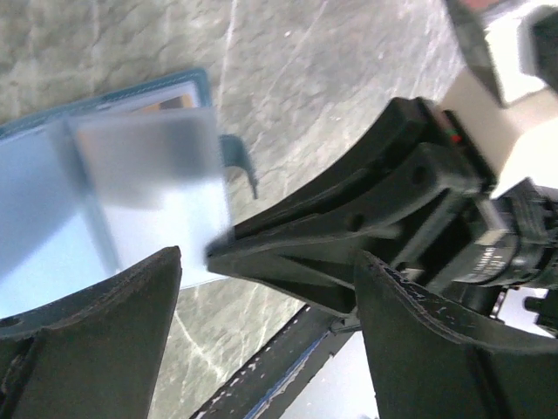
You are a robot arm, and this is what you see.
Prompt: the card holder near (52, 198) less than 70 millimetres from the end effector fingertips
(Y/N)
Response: N

